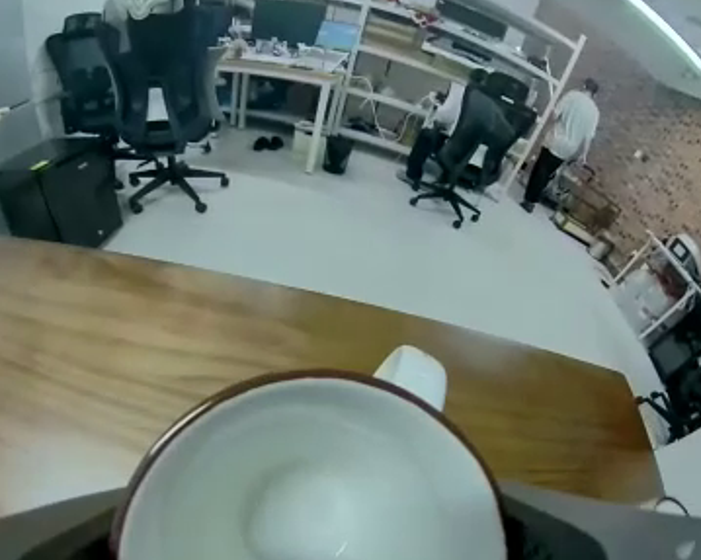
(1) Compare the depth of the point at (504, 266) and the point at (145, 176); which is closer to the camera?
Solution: The point at (145, 176), it seems.
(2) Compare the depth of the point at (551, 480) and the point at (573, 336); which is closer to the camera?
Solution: The point at (551, 480), it seems.
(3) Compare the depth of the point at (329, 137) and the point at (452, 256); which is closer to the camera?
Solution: The point at (452, 256), it seems.
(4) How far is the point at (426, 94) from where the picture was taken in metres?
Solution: The point at (426, 94) sits about 3.11 m away.
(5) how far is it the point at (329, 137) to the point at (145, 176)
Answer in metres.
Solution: Estimated: 1.37 m.
